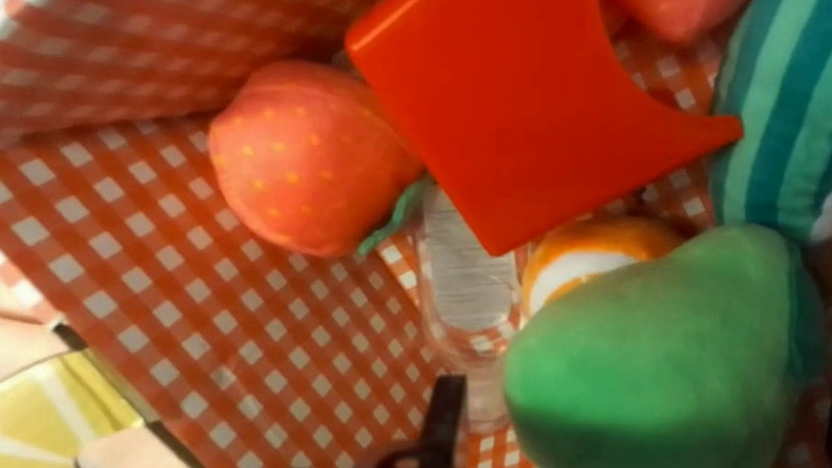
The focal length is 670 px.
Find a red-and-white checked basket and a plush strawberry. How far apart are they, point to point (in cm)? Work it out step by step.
Red-and-white checked basket: pixel (226, 351), depth: about 17.4 cm
Plush strawberry: pixel (305, 158), depth: about 16.2 cm
Difference across the image: about 5.3 cm
Depth difference = 17.4 - 16.2 = 1.2 cm
Total distance = sqrt(difference across the image^2 + depth difference^2) = sqrt(5.3^2 + 1.2^2) = 5.4 cm
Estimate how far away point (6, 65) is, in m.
0.125
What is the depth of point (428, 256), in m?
0.215
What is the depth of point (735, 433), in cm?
13.2
